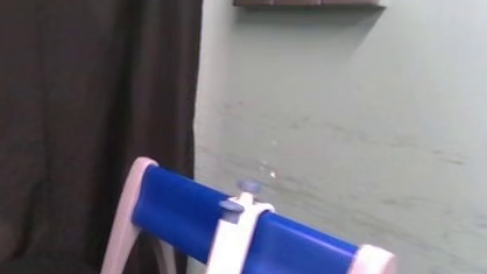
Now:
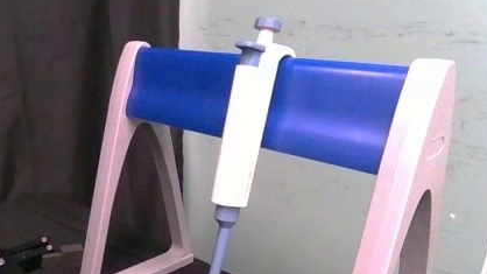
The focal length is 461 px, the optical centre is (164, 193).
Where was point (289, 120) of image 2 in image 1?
[262, 268]
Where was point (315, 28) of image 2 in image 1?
[318, 125]
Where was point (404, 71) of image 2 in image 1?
[353, 252]
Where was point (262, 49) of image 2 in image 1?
[242, 210]
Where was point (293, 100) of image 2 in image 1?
[266, 252]
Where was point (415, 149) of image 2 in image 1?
out of view
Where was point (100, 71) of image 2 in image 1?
[119, 144]
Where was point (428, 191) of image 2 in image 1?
out of view
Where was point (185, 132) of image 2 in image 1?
hidden
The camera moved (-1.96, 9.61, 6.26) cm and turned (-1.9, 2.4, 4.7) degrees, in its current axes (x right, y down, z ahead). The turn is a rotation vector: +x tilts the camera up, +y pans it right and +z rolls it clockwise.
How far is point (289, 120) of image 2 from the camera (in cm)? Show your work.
Same point in image 1: (262, 268)
Lens distortion: small
With the camera's turn undone = (262, 268) rotated by (1.9, -2.4, -4.7) degrees = (247, 244)
Shift in y = 244 - 120 = 124 px
Pixels from centre = 244 - 193 = 51 px
Depth = (focal length × move down - pixels from centre × move ahead) / shift = (461 × 9.61 - 51 × 6.26) / 124 = (4430.21 - 319.26) / 124 = 4110.95 / 124 = 33.2 cm
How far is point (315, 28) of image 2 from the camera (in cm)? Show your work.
Same point in image 1: (318, 125)
Lens distortion: small
With the camera's turn undone = (318, 125) rotated by (1.9, -2.4, -4.7) degrees = (291, 99)
Shift in y = 99 - 28 = 71 px
Pixels from centre = 99 - 193 = -94 px
Depth = (focal length × move down - pixels from centre × move ahead) / shift = (461 × 9.61 - (-94) × 6.26) / 71 = (4430.21 - (-588.44)) / 71 = 5018.65 / 71 = 70.7 cm
